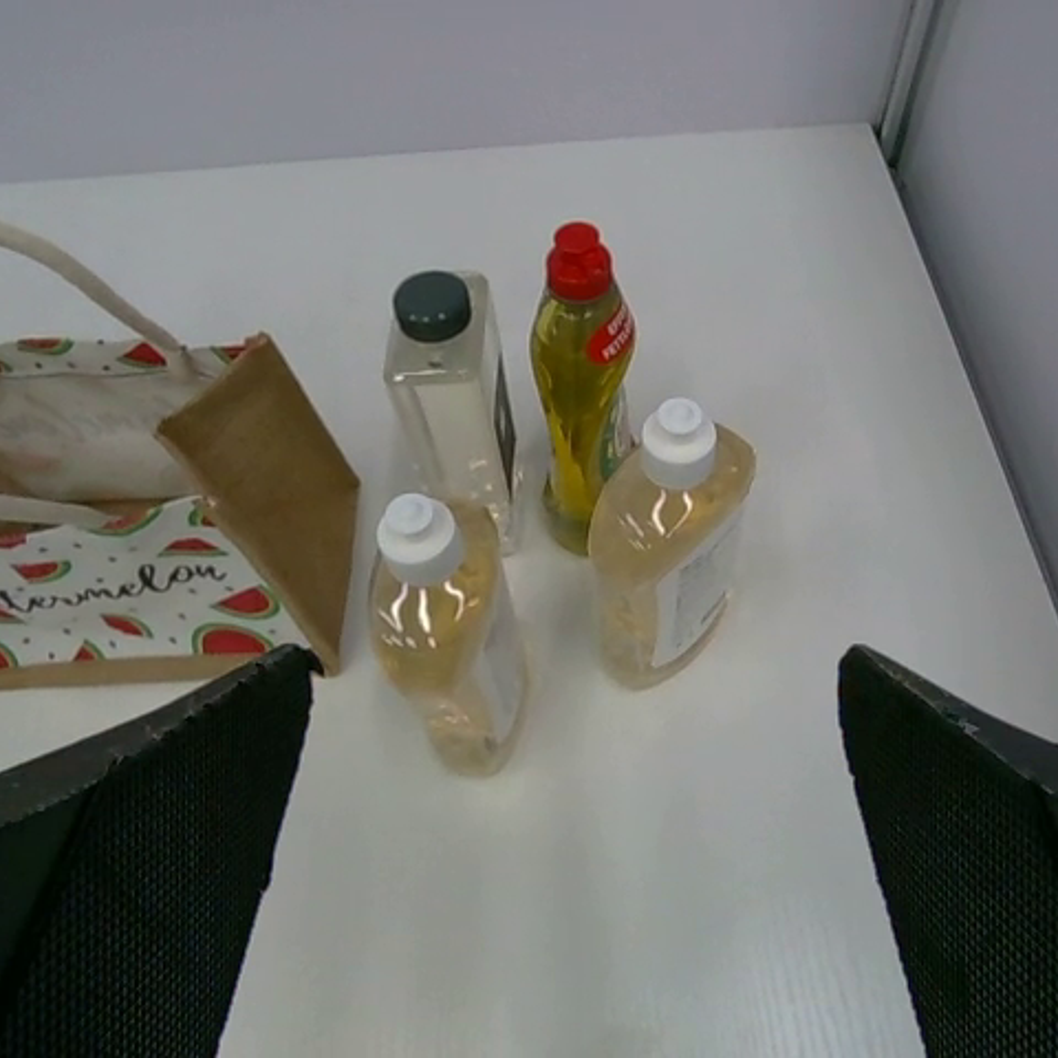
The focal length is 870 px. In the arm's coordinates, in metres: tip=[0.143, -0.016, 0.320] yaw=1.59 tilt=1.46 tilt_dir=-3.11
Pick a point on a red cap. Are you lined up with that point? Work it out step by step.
Red cap: at (578, 263)
Where the gripper would land if it went straight down: (608, 945)
Gap right in the image ~ -0.006 m
Gap up in the image ~ 0.243 m
Image right, in the arm's axes = (cos(yaw), sin(yaw)) = (cos(1.59), sin(1.59)) = (-0.019, 1.000)
Image up, in the arm's axes = (-sin(yaw), cos(yaw)) = (-1.000, -0.019)
Move = gap right * image right + gap up * image up = -0.006 * (-0.019, 1.000) + 0.243 * (-1.000, -0.019) = (-0.243, -0.011) m
Goal = tip + move = (0.143, -0.016) + (-0.243, -0.011) = (-0.100, -0.027) m
Length of the move = sqrt((-0.243)**2 + (-0.011)**2) = 0.243 m
Lined up (within 0.02 m)? 0.243 >= 0.02, so no
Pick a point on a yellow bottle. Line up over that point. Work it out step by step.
Yellow bottle: at (583, 331)
Where the gripper would land if it went straight down: (608, 945)
Gap right in the image ~ -0.006 m
Gap up in the image ~ 0.234 m
Image right, in the arm's axes = (cos(yaw), sin(yaw)) = (cos(1.59), sin(1.59)) = (-0.019, 1.000)
Image up, in the arm's axes = (-sin(yaw), cos(yaw)) = (-1.000, -0.019)
Move = gap right * image right + gap up * image up = -0.006 * (-0.019, 1.000) + 0.234 * (-1.000, -0.019) = (-0.234, -0.010) m
Goal = tip + move = (0.143, -0.016) + (-0.234, -0.010) = (-0.091, -0.026) m
Length of the move = sqrt((-0.234)**2 + (-0.010)**2) = 0.234 m
Lined up to begin with (within 0.02 m)? 0.234 >= 0.02, so no
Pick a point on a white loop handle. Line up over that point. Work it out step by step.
White loop handle: at (162, 342)
Where the gripper would land if it went straight down: (608, 945)
Gap right in the image ~ -0.210 m
Gap up in the image ~ 0.242 m
Image right, in the arm's axes = (cos(yaw), sin(yaw)) = (cos(1.59), sin(1.59)) = (-0.019, 1.000)
Image up, in the arm's axes = (-sin(yaw), cos(yaw)) = (-1.000, -0.019)
Move = gap right * image right + gap up * image up = -0.210 * (-0.019, 1.000) + 0.242 * (-1.000, -0.019) = (-0.238, -0.215) m
Goal = tip + move = (0.143, -0.016) + (-0.238, -0.215) = (-0.095, -0.231) m
Length of the move = sqrt((-0.238)**2 + (-0.215)**2) = 0.321 m
Lined up to begin with (within 0.02 m)? 0.321 >= 0.02, so no
